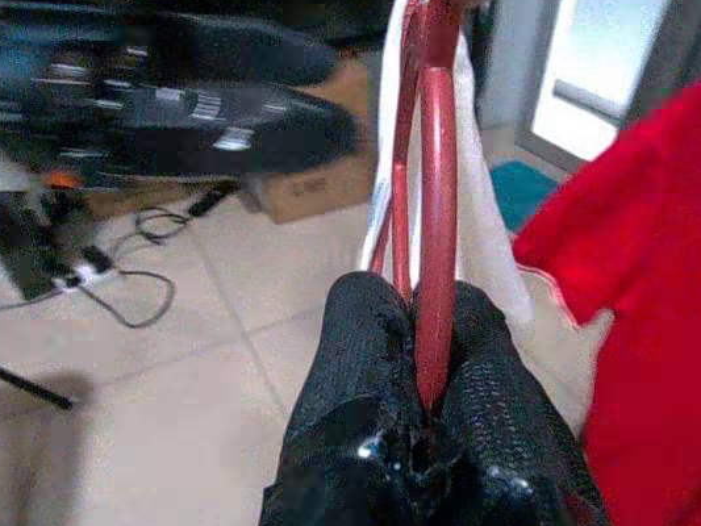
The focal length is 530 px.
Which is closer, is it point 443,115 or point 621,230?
point 443,115

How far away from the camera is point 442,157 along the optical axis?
0.068 metres

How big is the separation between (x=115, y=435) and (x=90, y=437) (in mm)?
45

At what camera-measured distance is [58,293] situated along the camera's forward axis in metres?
1.260

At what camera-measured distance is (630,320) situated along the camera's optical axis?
51.3 centimetres

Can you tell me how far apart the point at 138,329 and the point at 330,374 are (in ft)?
3.867

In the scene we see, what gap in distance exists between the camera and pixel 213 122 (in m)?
0.135

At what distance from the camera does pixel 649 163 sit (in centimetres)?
41.0

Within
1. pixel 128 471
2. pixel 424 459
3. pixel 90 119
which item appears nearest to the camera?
pixel 424 459

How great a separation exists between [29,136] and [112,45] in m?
0.032

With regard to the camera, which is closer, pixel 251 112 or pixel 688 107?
pixel 251 112

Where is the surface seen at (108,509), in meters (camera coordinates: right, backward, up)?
(-0.388, -0.879, -0.395)

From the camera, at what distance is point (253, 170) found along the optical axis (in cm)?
14.7

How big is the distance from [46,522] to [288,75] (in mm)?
955

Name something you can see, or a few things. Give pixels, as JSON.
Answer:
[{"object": "red hanger", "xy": [437, 191]}]

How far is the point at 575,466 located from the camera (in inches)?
2.37

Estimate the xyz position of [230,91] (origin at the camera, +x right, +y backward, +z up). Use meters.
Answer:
(-0.031, -0.140, 0.045)

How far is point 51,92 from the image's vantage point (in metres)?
0.134
